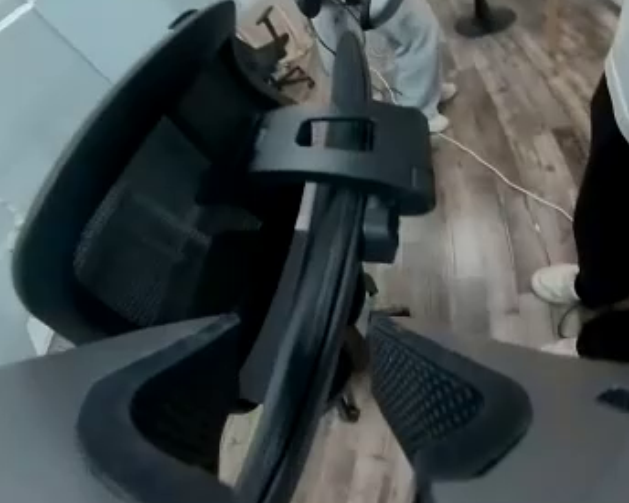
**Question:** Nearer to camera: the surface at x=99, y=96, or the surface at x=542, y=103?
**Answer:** surface at x=542, y=103

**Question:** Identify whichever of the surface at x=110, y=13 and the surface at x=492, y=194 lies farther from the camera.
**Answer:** surface at x=110, y=13

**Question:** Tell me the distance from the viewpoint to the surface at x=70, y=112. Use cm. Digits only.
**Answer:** 120.0

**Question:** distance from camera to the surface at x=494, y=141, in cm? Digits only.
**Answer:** 98.0

